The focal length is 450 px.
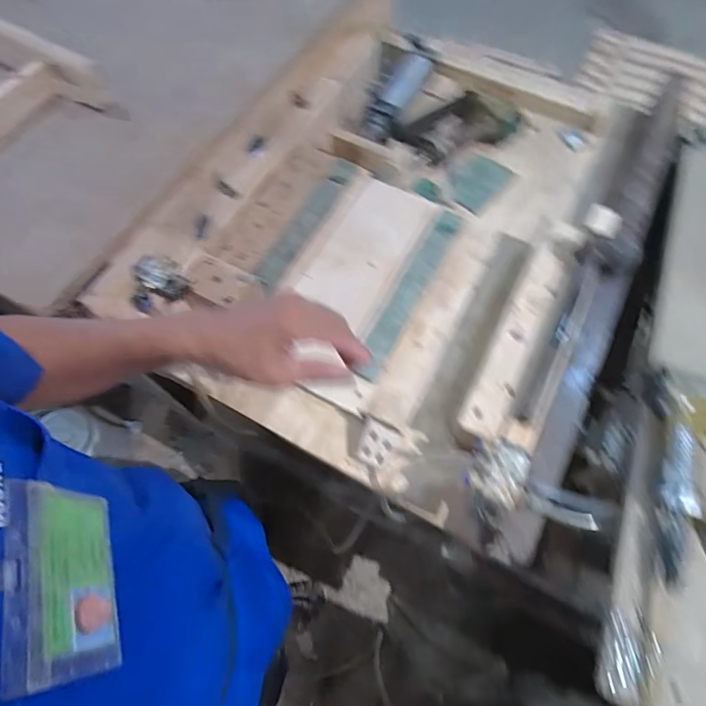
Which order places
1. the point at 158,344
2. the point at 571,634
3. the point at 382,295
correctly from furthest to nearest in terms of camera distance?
the point at 571,634
the point at 382,295
the point at 158,344

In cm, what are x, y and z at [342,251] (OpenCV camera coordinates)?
(-1.9, -18.1, 79.4)

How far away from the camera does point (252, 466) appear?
4.209 feet

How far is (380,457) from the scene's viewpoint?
2.081 feet

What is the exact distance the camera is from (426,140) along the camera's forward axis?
0.890m

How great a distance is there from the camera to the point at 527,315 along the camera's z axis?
674 millimetres

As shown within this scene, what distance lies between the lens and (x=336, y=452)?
658 mm

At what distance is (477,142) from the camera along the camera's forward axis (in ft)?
2.968

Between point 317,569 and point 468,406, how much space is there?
1.027m

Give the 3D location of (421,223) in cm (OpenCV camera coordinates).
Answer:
(12.5, -23.6, 81.3)

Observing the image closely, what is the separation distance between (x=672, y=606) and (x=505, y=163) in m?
0.799

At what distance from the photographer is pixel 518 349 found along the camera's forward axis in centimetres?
65.1

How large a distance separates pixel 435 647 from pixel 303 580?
0.418 meters

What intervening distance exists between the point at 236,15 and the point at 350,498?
3.657 feet

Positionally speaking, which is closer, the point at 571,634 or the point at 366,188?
the point at 366,188

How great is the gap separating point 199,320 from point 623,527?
519 millimetres

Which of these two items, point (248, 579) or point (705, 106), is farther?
point (705, 106)

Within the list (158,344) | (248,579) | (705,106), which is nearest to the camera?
(158,344)

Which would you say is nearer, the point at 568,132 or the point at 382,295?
the point at 382,295

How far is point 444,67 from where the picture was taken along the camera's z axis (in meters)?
0.988

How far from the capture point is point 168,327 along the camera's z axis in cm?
41.0

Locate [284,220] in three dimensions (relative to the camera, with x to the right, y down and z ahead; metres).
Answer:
(-0.119, -0.230, 0.776)

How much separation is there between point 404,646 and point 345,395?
105.1 centimetres
